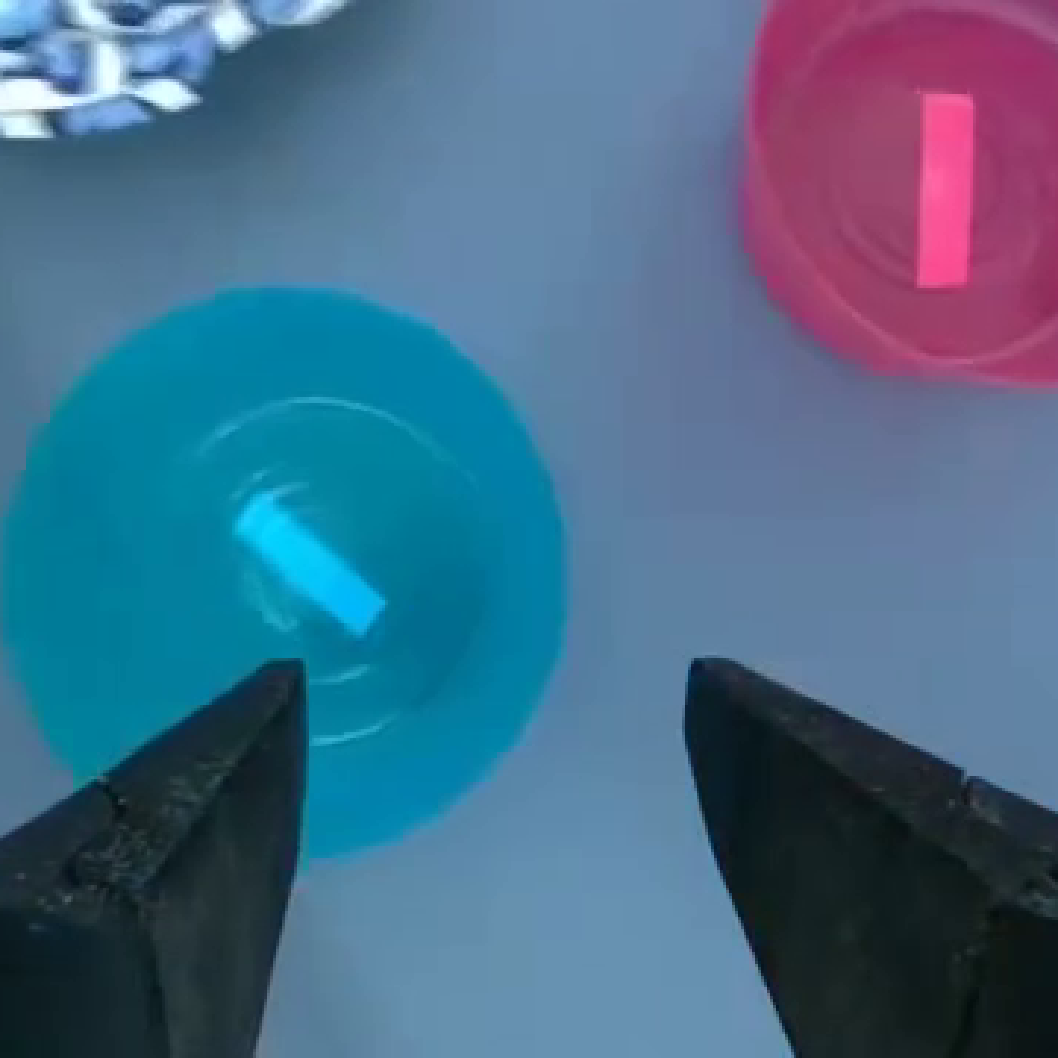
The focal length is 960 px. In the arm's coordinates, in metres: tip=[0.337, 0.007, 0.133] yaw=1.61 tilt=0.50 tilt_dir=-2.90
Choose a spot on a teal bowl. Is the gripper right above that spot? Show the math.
Teal bowl: pixel (283, 562)
Where the gripper would land: (512, 684)
Gap right in the image: about -0.059 m
Gap up in the image: about 0.032 m
Image right, in the arm's axes = (cos(yaw), sin(yaw)) = (cos(1.61), sin(1.61)) = (-0.039, 0.999)
Image up, in the arm's axes = (-sin(yaw), cos(yaw)) = (-0.999, -0.039)
Move = gap right * image right + gap up * image up = -0.059 * (-0.039, 0.999) + 0.032 * (-0.999, -0.039) = (-0.030, -0.060) m
Goal = tip + move = (0.337, 0.007) + (-0.030, -0.060) = (0.307, -0.053) m
Length of the move = sqrt((-0.030)^2 + (-0.060)^2) = 0.067 m
Lined up (within 0.02 m)? 0.067 >= 0.02, so no
